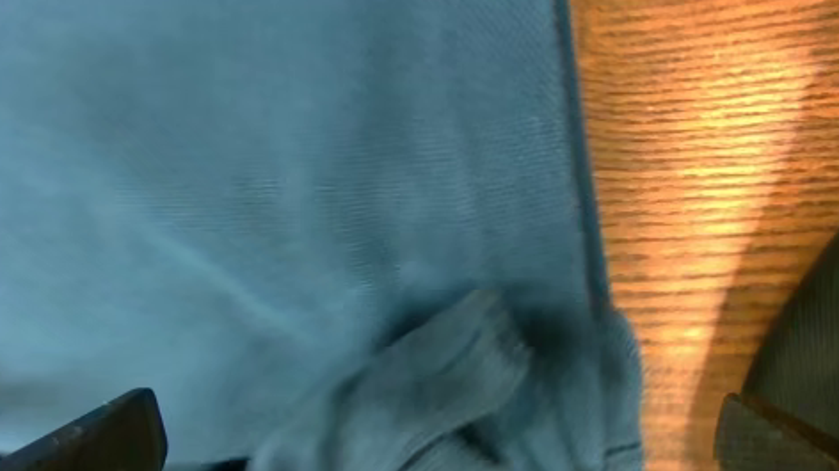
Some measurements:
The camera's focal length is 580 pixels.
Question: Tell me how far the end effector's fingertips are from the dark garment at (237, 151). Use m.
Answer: 0.091

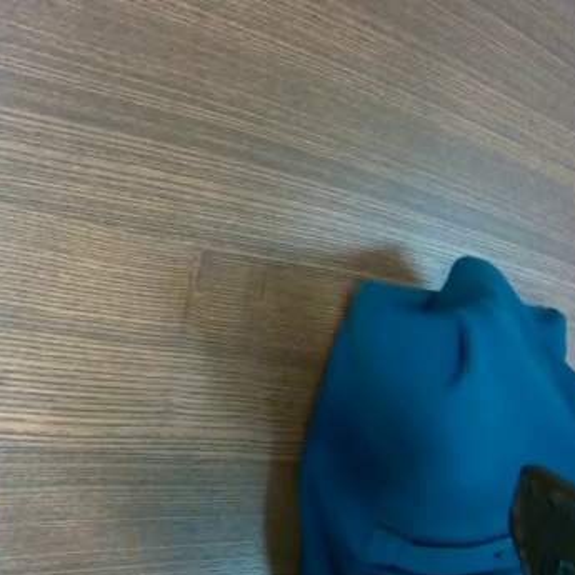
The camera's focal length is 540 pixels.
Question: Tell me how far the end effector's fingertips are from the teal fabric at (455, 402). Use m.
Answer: 0.168

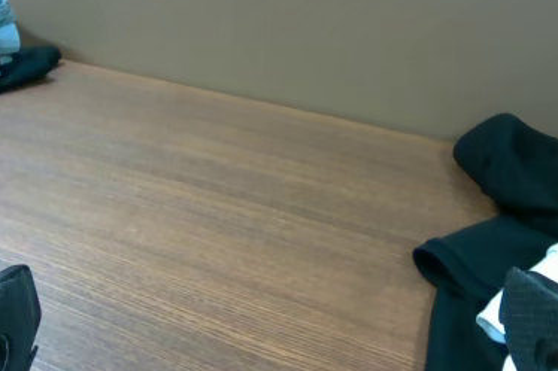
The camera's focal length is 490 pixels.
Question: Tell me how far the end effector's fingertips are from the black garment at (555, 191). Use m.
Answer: 0.426

